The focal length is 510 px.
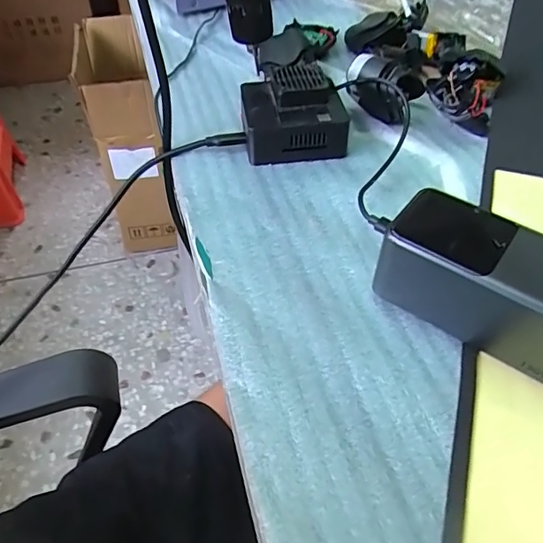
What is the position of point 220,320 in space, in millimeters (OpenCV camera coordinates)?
(-29, 28, 287)

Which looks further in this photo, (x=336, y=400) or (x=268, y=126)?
(x=268, y=126)

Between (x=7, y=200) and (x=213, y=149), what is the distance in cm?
134.2

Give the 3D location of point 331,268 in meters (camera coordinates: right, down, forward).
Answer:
(0.037, -0.002, 0.314)

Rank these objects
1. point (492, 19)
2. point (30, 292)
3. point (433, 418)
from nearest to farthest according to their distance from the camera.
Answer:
point (433, 418) < point (492, 19) < point (30, 292)

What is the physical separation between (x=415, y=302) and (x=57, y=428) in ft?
3.240

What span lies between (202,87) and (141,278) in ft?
3.084

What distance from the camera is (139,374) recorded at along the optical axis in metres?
1.140

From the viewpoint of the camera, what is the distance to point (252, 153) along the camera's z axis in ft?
1.261

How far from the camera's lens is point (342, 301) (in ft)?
0.976

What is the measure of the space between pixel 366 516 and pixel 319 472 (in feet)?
0.087

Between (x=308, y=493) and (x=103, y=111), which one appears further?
(x=103, y=111)

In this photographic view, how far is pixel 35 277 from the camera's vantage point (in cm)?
138.4

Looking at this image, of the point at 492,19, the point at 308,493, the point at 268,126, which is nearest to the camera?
the point at 308,493

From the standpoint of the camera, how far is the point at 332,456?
0.233m

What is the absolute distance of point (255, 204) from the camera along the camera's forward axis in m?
0.358

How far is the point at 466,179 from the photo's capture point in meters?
0.379

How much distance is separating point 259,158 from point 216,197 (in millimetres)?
51

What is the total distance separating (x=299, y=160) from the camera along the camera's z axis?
0.390m

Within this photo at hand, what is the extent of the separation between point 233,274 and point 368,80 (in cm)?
19.9

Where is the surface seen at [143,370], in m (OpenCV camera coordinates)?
(-0.290, 0.225, 1.150)

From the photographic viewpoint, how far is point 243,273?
1.031ft
